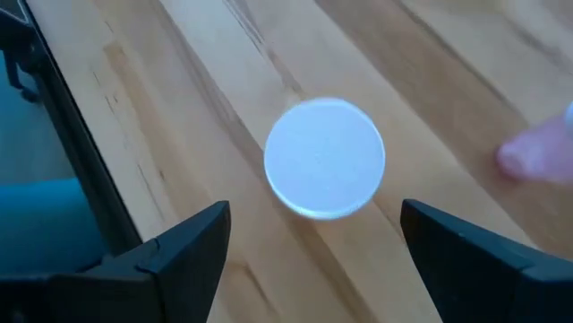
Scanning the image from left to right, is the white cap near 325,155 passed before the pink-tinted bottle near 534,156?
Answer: yes
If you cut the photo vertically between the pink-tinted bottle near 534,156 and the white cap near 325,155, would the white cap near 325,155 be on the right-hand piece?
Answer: no
